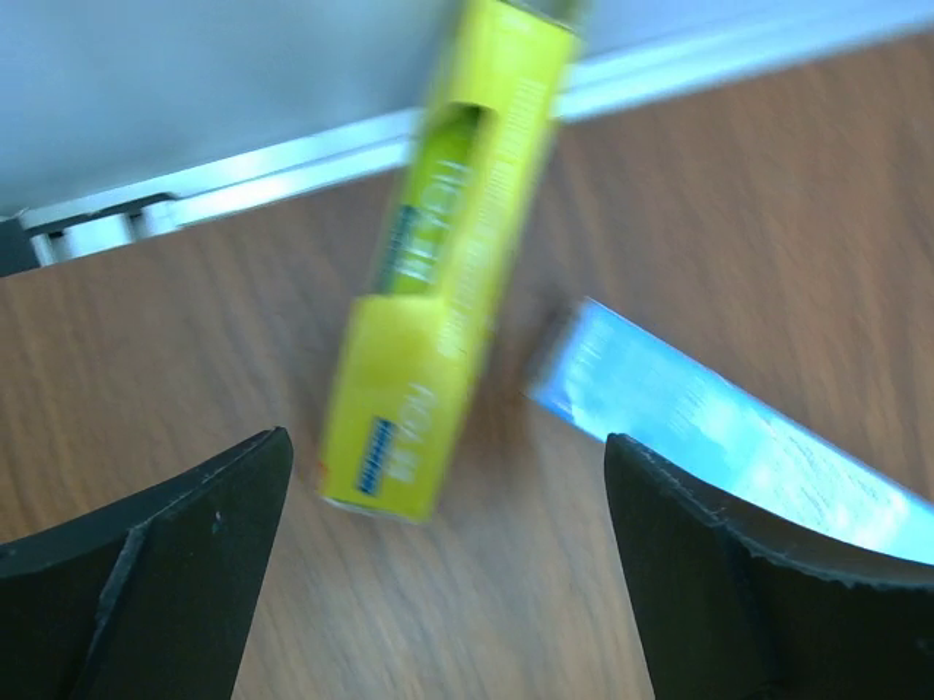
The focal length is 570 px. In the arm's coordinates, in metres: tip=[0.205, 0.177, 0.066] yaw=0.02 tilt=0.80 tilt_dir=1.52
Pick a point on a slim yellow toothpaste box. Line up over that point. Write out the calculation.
Slim yellow toothpaste box: pixel (413, 353)
Spot straight below the gripper: (442, 431)
Offset right in the picture ≈ -0.010 m
Offset up in the picture ≈ 0.024 m
Picture right, in the arm's axes = (cos(yaw), sin(yaw)) = (cos(0.02), sin(0.02)) = (1.000, 0.020)
Picture up, in the arm's axes = (-sin(yaw), cos(yaw)) = (-0.020, 1.000)
Move = offset right · picture right + offset up · picture up = -0.010 · (1.000, 0.020) + 0.024 · (-0.020, 1.000) = (-0.010, 0.024) m
Target = tip + move = (0.205, 0.177) + (-0.010, 0.024) = (0.195, 0.201) m
Length of the move = √((-0.010)² + 0.024²) = 0.026 m
Lined up already (within 0.02 m)? 0.026 ≥ 0.02, so no
